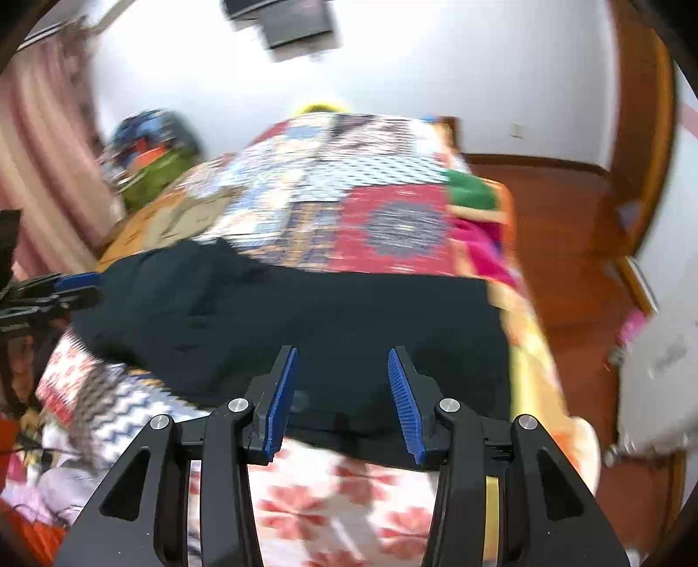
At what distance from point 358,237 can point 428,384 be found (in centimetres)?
28.0

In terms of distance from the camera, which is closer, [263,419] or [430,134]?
[263,419]

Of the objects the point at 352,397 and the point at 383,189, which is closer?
the point at 352,397

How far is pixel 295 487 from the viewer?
150mm

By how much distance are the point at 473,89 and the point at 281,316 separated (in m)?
1.722

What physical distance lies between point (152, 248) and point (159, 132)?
141.3cm

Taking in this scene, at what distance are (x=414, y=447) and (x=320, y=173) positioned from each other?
0.471 metres

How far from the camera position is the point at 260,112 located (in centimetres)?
138.7

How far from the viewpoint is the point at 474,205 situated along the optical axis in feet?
1.180

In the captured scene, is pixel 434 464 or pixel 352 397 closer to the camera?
pixel 434 464

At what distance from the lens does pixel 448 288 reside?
0.237m

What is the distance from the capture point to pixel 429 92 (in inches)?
47.09

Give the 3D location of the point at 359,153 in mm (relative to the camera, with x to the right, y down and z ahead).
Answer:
(42, -279, 499)

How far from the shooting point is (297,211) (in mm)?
400

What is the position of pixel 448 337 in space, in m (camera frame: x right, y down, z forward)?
(0.089, 0.039, 0.203)

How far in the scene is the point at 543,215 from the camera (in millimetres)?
1075

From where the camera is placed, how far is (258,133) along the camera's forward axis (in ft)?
4.926

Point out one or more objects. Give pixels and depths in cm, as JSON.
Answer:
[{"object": "pants", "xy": [306, 314], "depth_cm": 24.1}, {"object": "quilt", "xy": [349, 196], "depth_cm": 39.7}]
